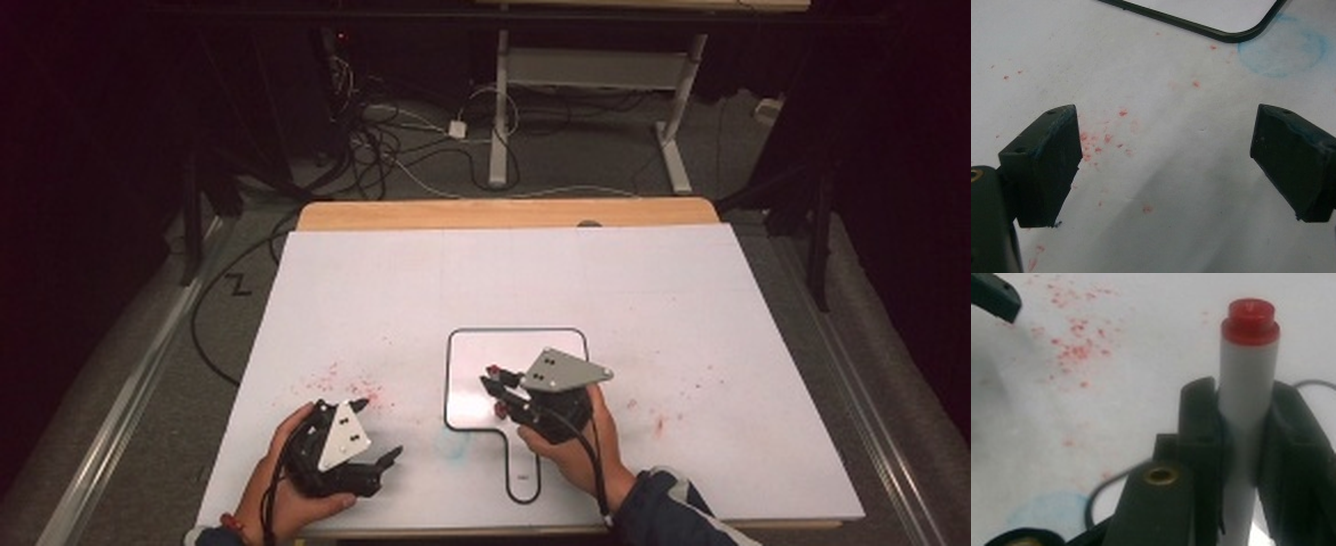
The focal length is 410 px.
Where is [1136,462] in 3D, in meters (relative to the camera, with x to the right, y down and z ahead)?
(-0.007, 0.026, 0.202)

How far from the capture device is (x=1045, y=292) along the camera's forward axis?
0.322 m

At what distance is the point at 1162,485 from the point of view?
0.228 feet

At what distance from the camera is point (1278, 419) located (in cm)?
8.0

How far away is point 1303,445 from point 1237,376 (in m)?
0.019

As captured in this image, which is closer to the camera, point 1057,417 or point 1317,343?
point 1057,417

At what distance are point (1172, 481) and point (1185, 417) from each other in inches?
0.73

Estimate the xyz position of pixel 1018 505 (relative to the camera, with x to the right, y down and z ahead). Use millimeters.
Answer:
(-59, 42, 188)

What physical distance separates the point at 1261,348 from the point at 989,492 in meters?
0.159

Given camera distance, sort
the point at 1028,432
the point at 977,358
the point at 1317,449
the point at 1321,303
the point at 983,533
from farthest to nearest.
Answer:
1. the point at 1321,303
2. the point at 977,358
3. the point at 1028,432
4. the point at 983,533
5. the point at 1317,449

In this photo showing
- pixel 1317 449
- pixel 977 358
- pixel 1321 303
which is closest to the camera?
pixel 1317 449

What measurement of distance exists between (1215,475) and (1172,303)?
24.7 centimetres

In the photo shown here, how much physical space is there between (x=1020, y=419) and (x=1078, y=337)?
7.8 cm

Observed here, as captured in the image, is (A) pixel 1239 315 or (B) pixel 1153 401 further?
(B) pixel 1153 401

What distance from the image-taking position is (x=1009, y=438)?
21.7 centimetres

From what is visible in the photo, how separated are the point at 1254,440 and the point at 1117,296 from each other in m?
0.253

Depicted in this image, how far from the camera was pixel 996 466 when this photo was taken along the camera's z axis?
20.5cm

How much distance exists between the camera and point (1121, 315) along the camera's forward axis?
29.7cm

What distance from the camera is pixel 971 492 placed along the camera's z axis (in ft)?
0.639

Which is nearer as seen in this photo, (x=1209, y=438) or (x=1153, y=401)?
(x=1209, y=438)

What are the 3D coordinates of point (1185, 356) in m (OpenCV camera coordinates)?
(0.021, -0.034, 0.260)

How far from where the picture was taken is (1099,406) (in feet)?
0.757

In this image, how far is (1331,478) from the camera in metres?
0.067
